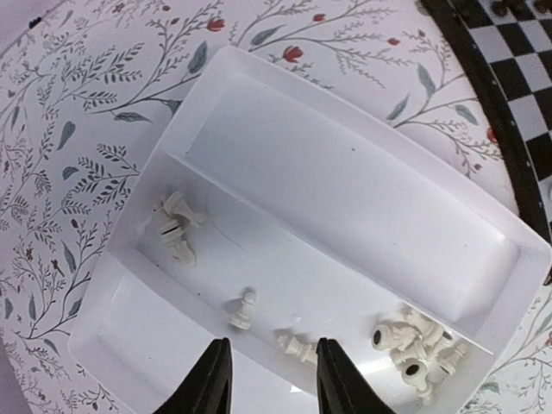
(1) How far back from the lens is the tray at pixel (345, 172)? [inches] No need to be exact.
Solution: 7
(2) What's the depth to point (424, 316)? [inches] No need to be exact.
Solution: 7
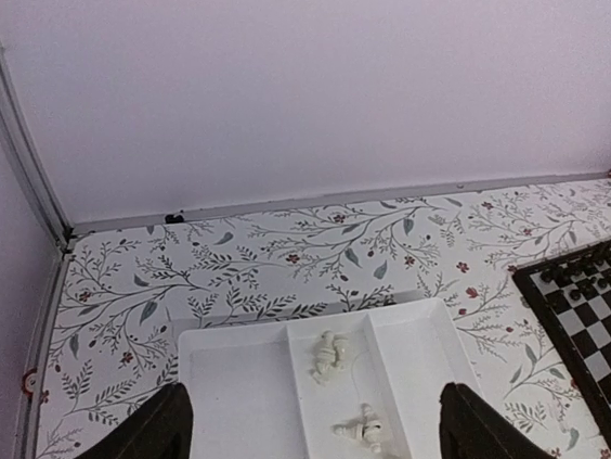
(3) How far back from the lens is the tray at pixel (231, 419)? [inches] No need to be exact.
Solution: 12
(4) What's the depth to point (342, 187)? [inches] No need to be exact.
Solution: 21
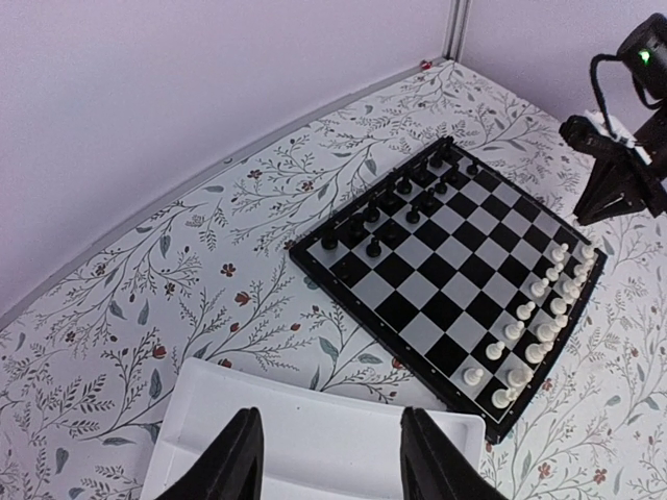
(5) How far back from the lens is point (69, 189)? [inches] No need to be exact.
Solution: 14
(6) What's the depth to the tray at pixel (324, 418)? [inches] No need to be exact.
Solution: 11
